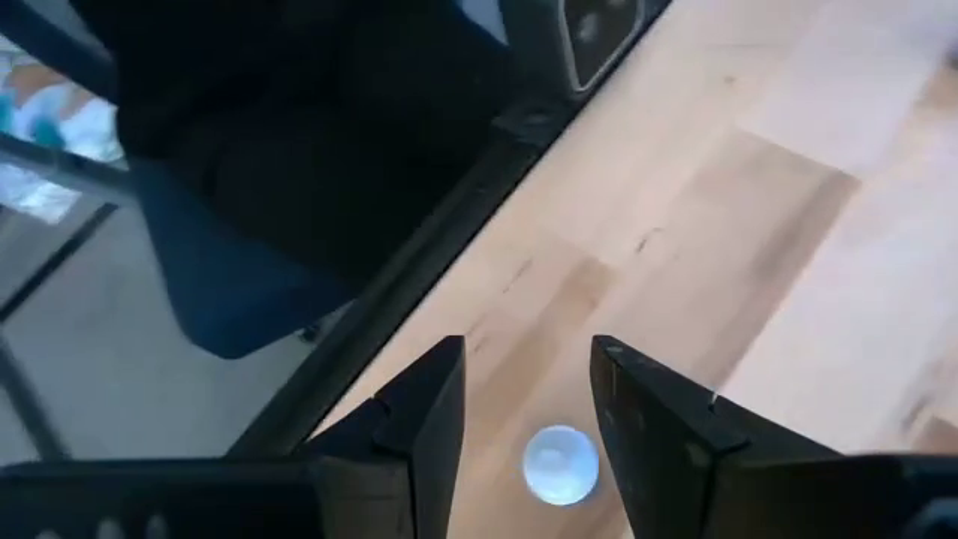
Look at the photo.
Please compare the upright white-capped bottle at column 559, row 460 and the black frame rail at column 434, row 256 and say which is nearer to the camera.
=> upright white-capped bottle
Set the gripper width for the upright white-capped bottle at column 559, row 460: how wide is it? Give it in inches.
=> 0.9
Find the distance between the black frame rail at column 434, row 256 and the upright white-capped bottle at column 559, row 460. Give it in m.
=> 0.082
